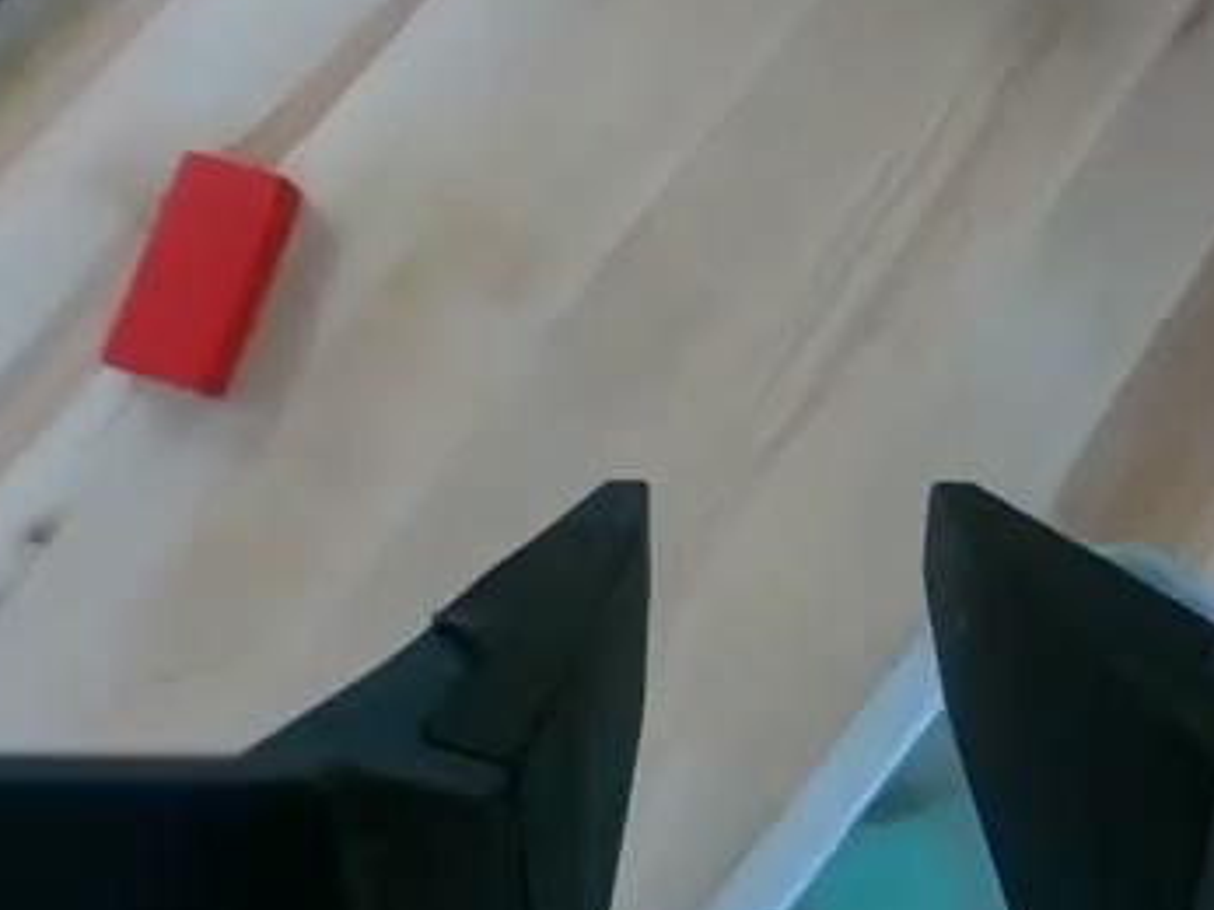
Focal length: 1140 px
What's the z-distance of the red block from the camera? 0.283m
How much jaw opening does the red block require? 0.031m
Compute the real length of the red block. 0.060m
